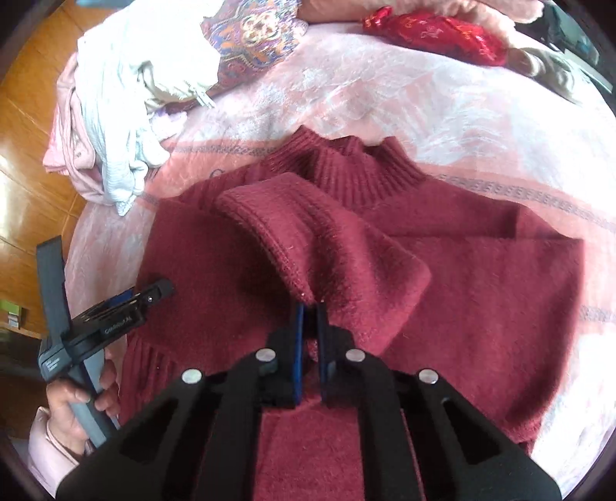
3D distance between the dark red knit sweater @ (481, 292) and pixel (392, 156):
13.9 cm
the dark red knit sweater @ (481, 292) vs pixel (482, 204) closest:
the dark red knit sweater @ (481, 292)
closest to lens, pixel (241, 215) or pixel (195, 96):
pixel (241, 215)
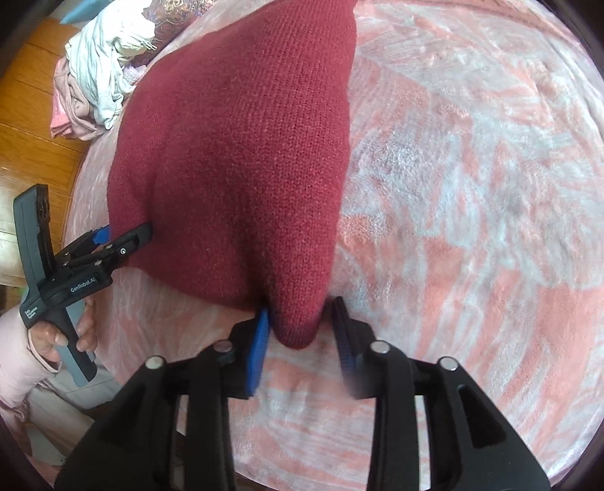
3D distance between pixel (149, 78) and pixel (230, 391):
27.1 cm
pixel (230, 391) vs pixel (200, 236) closest:
pixel (230, 391)
closest to lens, pixel (149, 78) or pixel (449, 177):
pixel (449, 177)
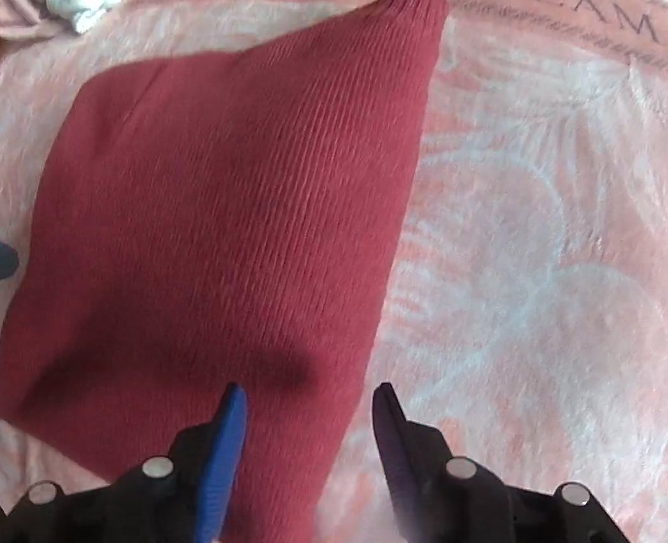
3D distance between pixel (474, 89) and the pink-and-white floral blanket @ (597, 276):
13.4 cm
pixel (436, 453) vs the pink-and-white floral blanket @ (597, 276) closest:
pixel (436, 453)
closest to lens, pixel (251, 373) or pixel (101, 308):
pixel (251, 373)
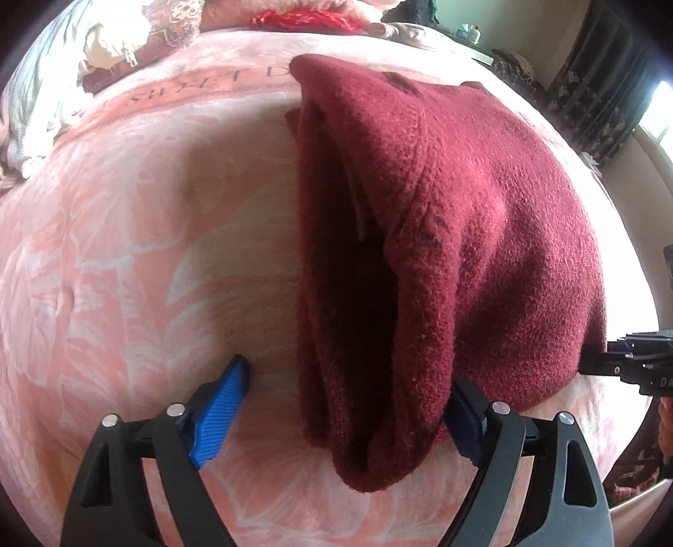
3D distance between the dark red knitted wool garment @ (483, 219) and pixel (220, 246):
14.4 cm
the plush pink-and-white fleece blanket @ (139, 252) vs the dark red knitted wool garment @ (483, 219) closest:
the dark red knitted wool garment
